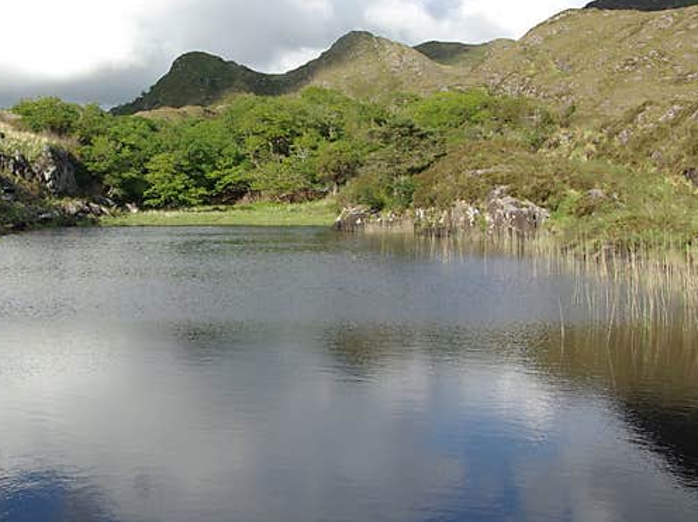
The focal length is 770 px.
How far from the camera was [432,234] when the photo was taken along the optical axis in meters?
57.9

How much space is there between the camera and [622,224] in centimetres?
4242

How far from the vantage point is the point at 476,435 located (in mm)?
14464

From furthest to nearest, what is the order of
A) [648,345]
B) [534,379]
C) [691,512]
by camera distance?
[648,345] > [534,379] > [691,512]

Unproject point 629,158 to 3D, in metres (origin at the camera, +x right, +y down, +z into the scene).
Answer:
(21.55, -8.03, 63.49)

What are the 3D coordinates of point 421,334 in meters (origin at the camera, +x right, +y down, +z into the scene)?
(2.05, 2.14, 23.08)

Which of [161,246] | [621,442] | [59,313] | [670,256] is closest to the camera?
[621,442]

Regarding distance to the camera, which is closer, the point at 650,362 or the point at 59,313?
the point at 650,362

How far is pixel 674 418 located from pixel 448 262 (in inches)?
1002

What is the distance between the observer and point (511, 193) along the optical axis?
198 feet

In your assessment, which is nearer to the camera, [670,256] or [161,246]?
[670,256]

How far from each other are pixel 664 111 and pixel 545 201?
16.4 m

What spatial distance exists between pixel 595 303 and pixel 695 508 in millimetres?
16533

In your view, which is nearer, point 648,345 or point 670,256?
point 648,345

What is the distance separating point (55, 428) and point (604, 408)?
1085 cm

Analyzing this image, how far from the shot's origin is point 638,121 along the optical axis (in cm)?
6782

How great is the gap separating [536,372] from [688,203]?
34.8 m

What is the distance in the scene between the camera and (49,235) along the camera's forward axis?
212 ft

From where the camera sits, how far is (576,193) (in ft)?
188

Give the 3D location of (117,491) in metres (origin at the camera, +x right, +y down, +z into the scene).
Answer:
(-3.46, 3.46, 11.20)

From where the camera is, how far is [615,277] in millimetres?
33247

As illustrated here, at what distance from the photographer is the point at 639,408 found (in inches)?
644

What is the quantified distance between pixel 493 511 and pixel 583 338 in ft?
40.1
